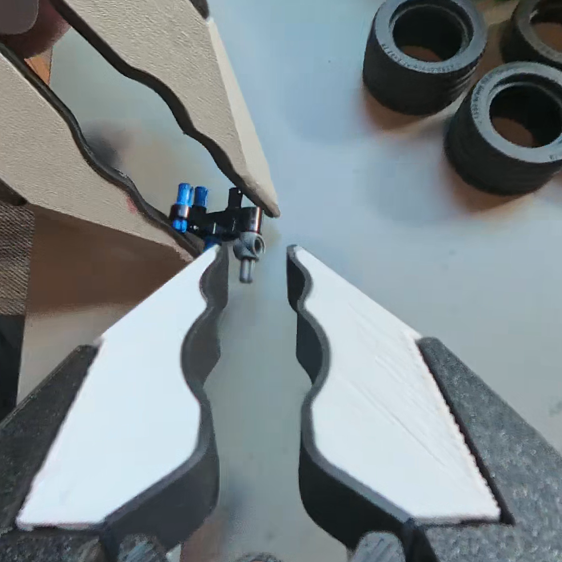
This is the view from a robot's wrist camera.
I'm wondering how far the point at column 362, row 187 is from the point at column 160, row 56. Measure in cm.
Answer: 8.9 centimeters.
how far is it the point at column 251, row 91 to the point at column 498, row 334
Measure in cm.
Answer: 13.6 centimeters.
Need depth of the point at column 96, row 509 from the camera. Measure in cm.
Answer: 6.2 centimeters.
What's the camera's distance to the point at column 362, row 187? Measure in cm.
Answer: 18.2 centimeters.
Tell me how far it is between the point at column 167, row 345 and the point at column 298, row 536. Measure in cm.
Answer: 8.9 centimeters.
Is distance camera to the point at column 251, row 91 smaller than 10 centimeters?
Answer: Nope.
I want to know how far the point at column 298, row 536 is from the camera. Measure in cm.
Answer: 14.2 centimeters.
depth of the point at column 160, row 56
Measure in cm.
Answer: 12.4 centimeters.
